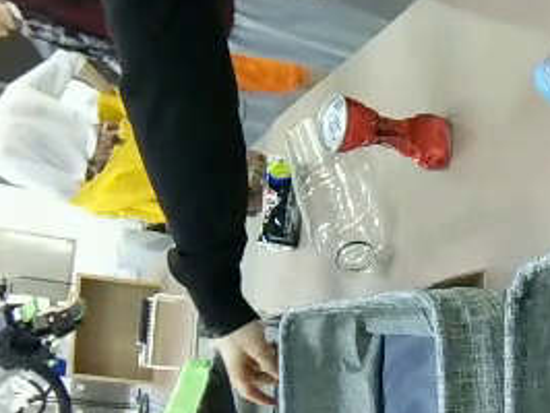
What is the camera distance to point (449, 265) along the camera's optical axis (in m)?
0.662

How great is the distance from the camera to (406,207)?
762 millimetres

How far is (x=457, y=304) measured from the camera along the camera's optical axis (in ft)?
1.624

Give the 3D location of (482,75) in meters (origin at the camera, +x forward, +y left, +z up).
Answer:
(0.650, -0.184, 0.118)

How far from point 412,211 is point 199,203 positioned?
225 mm

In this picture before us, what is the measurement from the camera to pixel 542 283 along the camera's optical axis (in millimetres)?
415

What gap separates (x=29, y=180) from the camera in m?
2.499

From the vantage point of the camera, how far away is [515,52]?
0.600 metres

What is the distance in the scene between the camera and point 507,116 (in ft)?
1.974

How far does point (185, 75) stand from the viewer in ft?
2.543

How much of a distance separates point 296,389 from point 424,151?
269 millimetres

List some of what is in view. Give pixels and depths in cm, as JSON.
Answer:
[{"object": "red can", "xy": [387, 135], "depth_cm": 68.1}]

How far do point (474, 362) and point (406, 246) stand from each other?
0.275 metres

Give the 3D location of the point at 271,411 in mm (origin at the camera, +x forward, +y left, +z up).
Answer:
(1062, 10, -295)
